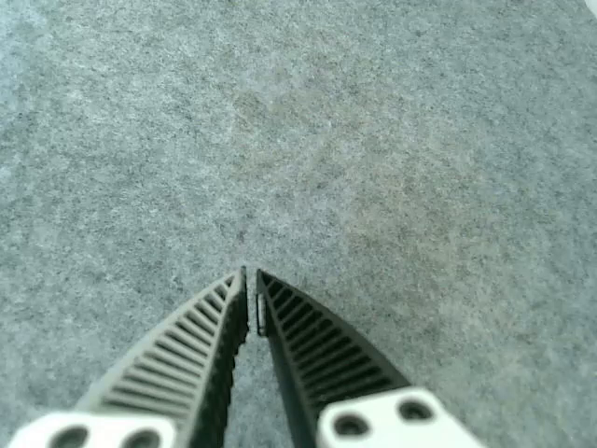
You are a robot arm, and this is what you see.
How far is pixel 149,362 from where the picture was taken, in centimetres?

~9.0cm

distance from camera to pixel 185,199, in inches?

~7.0in

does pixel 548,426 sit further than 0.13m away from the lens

yep

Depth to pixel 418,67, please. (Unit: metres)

~0.224m

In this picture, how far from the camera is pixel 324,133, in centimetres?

~20.1cm

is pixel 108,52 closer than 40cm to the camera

yep

